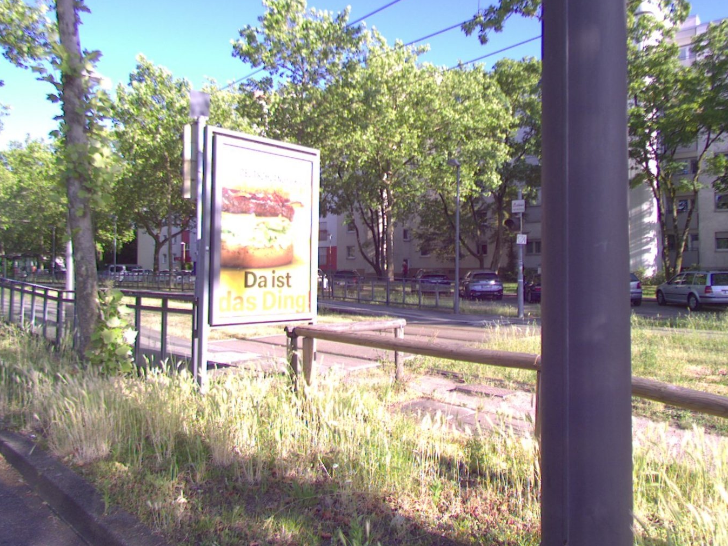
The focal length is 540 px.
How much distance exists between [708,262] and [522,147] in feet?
51.5

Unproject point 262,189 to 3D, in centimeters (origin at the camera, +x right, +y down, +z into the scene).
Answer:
(-107, -86, 577)

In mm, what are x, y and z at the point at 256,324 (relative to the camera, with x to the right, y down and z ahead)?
(-1133, 523, 5779)

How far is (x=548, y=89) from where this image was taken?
79.8 inches

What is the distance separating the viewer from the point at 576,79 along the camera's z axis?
6.21ft

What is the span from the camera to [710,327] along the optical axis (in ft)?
39.0

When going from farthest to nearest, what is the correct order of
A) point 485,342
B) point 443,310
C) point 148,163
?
point 148,163 > point 443,310 > point 485,342

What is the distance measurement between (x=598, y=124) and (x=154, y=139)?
101ft

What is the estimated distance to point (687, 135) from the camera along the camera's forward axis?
28.0 meters

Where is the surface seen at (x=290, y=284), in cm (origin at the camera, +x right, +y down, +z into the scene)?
(-81, 13, 603)

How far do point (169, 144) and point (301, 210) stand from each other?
2500cm

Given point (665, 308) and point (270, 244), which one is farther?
point (665, 308)

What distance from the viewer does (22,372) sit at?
23.6 ft

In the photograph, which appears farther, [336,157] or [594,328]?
[336,157]

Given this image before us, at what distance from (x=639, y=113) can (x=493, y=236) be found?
41.4 m

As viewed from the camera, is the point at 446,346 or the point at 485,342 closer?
the point at 446,346

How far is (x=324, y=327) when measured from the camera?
16.7 ft

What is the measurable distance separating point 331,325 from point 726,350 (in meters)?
7.47

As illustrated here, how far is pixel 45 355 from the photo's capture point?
7.99 m

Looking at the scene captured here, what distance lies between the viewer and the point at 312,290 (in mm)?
6216

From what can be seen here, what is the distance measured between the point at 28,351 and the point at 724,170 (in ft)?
114

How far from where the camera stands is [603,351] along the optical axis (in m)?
8.22

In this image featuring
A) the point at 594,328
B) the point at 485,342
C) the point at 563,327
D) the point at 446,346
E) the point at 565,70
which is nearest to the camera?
the point at 565,70
